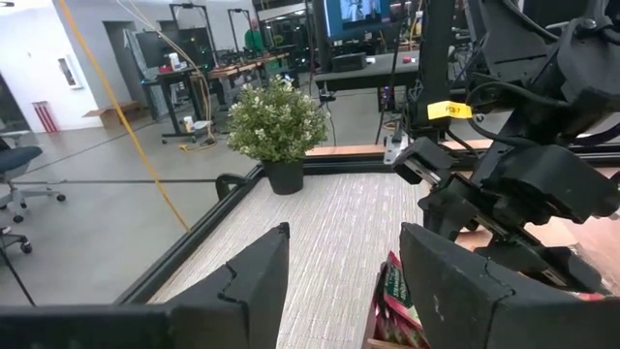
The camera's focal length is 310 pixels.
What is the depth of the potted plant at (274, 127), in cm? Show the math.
Physical span ≈ 16.2 cm
Opposite edges: (239, 95), (304, 156)
Span in pixels = √((304 − 239)² + (156 − 95)²) = 89 px
Depth = focal length × physical span / span in pixels = 310 × 16.2 / 89 = 56.4 cm
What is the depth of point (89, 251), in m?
2.163
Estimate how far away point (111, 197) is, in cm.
301.1
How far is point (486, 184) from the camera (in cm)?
25.5
